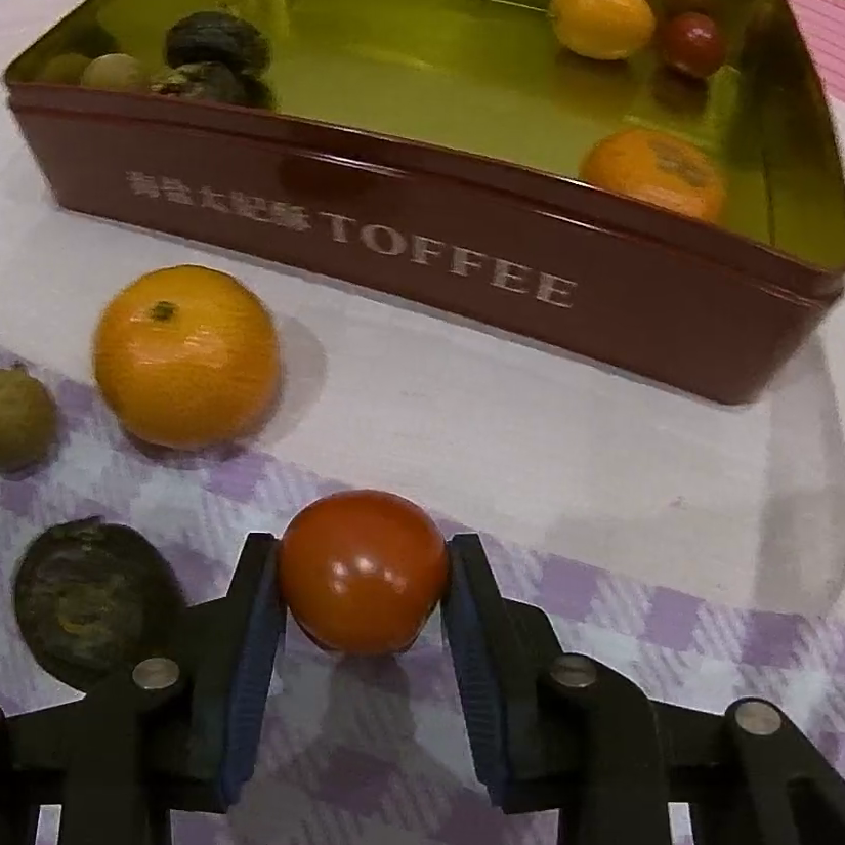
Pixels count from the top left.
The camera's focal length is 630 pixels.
From which side of the photo should a sideways-moving cover start so that the dark wrinkled fruit at pixel [92, 596] stays visible longer than the red tomato at pixel [362, 572], right or left?
[A] right
[B] left
-> A
After rotating the picture half a turn, is the red tomato at pixel [362, 572] on the right or left of the small green-brown fruit at pixel [8, 416]?
[A] right
[B] left
-> B
Would the centre of the photo get closer to the dark wrinkled fruit at pixel [92, 596] if the dark wrinkled fruit at pixel [92, 596] were nudged slightly leftward?
[A] no
[B] yes
-> A
